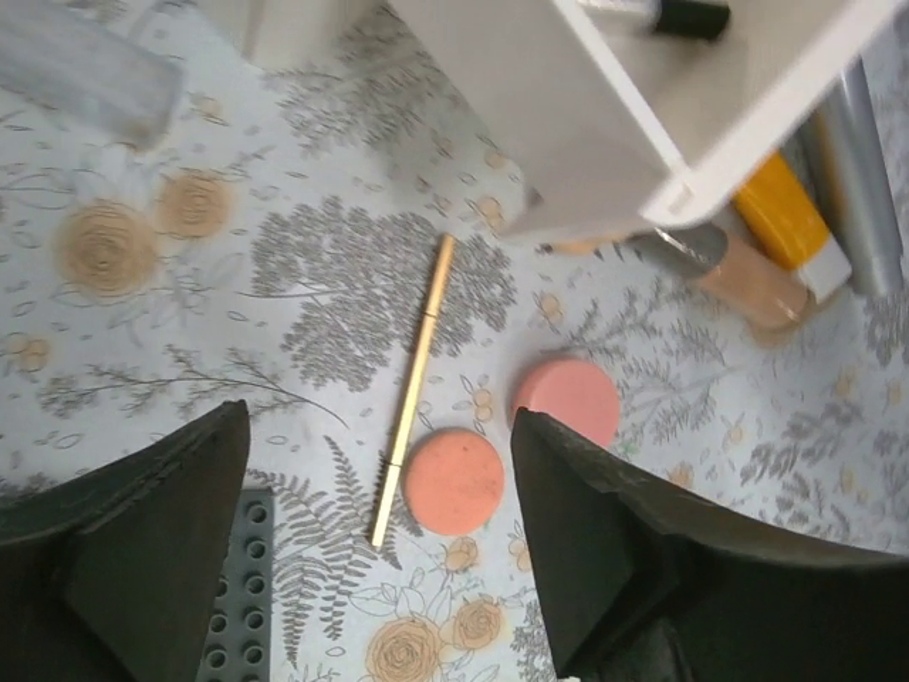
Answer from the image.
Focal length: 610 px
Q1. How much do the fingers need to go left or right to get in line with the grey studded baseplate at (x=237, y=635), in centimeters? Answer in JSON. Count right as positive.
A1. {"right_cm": -6.4}

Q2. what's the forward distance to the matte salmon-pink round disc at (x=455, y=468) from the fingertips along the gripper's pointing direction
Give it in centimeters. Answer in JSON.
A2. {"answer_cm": 6.6}

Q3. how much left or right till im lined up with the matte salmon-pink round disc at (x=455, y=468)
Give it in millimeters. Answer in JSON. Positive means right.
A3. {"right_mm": 36}

